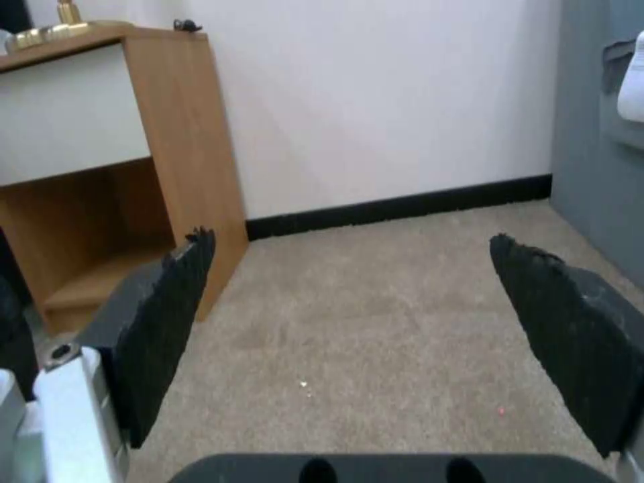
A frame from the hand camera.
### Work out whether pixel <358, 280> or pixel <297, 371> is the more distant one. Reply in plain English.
For pixel <358, 280> versus pixel <297, 371>, the deeper object is pixel <358, 280>.

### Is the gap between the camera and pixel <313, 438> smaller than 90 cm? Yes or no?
yes

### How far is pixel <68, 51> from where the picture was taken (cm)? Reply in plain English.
In this image, the depth of pixel <68, 51> is roughly 56.3 cm.

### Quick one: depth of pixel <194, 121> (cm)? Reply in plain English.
Pixel <194, 121> is at a depth of 74.9 cm.

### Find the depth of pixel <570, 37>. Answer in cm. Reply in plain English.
By my estimate, pixel <570, 37> is 70.2 cm from the camera.

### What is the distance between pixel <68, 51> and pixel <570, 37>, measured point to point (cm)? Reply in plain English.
The segment joining pixel <68, 51> and pixel <570, 37> has a length of 98.3 cm.

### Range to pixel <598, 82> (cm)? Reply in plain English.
The z-distance from the camera to pixel <598, 82> is 60.7 cm.

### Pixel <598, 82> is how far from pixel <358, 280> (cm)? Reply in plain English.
As the crow flies, pixel <358, 280> to pixel <598, 82> is 53.2 cm.

